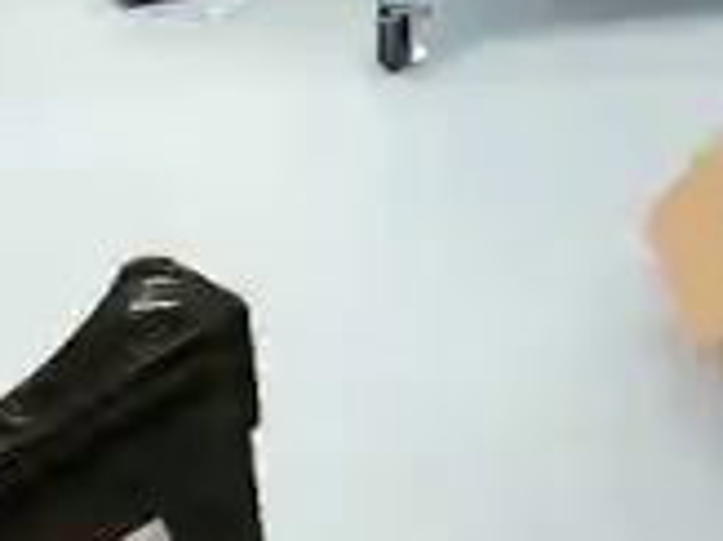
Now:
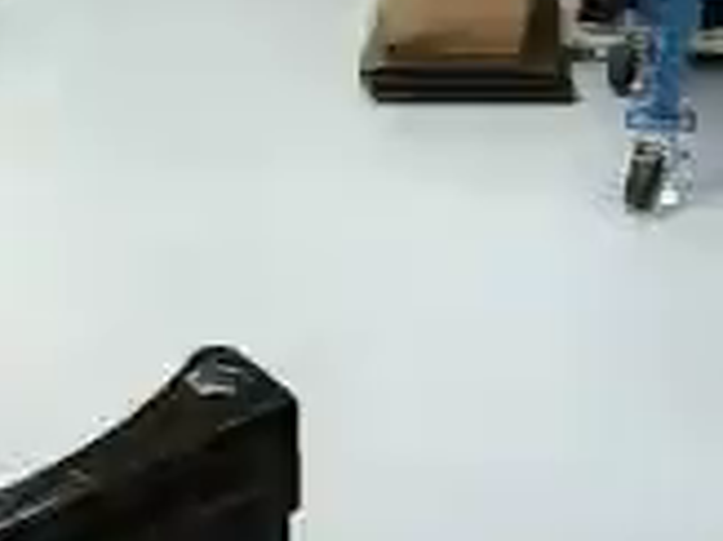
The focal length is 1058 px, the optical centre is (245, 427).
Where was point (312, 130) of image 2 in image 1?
[63, 45]
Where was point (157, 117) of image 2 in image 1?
out of view
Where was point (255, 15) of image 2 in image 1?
out of view
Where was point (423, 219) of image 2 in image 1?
[191, 115]
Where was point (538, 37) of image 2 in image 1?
out of view
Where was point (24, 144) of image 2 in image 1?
out of view
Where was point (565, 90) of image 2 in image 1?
out of view
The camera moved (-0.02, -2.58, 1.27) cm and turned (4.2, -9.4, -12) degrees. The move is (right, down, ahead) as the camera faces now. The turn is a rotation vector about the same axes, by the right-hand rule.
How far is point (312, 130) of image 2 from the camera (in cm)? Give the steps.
Same point in image 1: (63, 45)
Lens distortion: small
Without the rotation = (63, 45) rotated by (-4.2, 9.4, 12) degrees = (312, 123)
Parallax in y = 123 - 130 = -7 px, too small to triangulate
Depth by eye ≈ 250.0 cm
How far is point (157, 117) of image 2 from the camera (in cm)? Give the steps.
Same point in image 1: out of view, so can't triangulate
Depth by eye ≈ 261.9 cm
